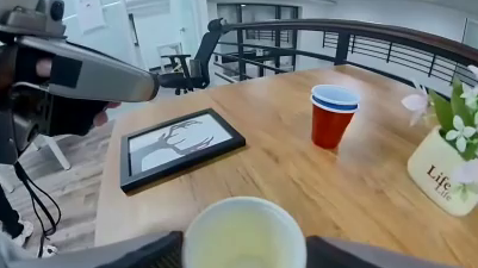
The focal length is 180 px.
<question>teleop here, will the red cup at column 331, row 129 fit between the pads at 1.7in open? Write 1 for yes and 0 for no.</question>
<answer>0</answer>
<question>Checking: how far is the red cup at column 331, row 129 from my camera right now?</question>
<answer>0.261m</answer>
